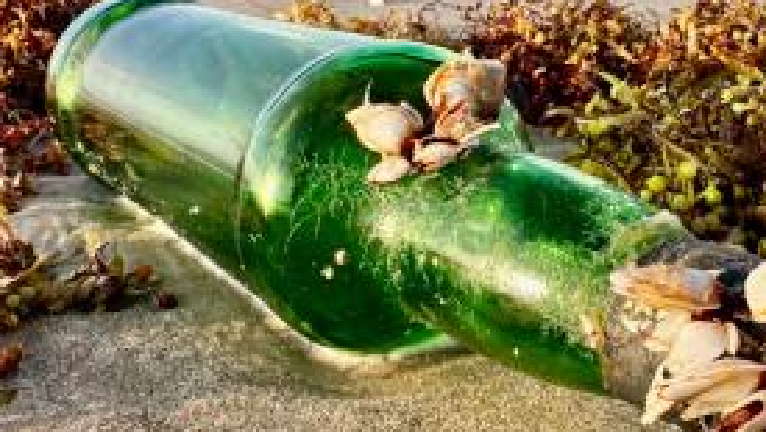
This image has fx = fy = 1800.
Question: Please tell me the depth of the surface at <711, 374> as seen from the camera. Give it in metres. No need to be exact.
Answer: 0.29

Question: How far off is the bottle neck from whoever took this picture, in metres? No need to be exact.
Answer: 0.36

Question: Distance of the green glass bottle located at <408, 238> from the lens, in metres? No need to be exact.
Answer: 0.39

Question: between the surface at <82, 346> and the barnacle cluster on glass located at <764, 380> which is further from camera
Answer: surface at <82, 346>

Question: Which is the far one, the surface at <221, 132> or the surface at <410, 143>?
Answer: surface at <221, 132>

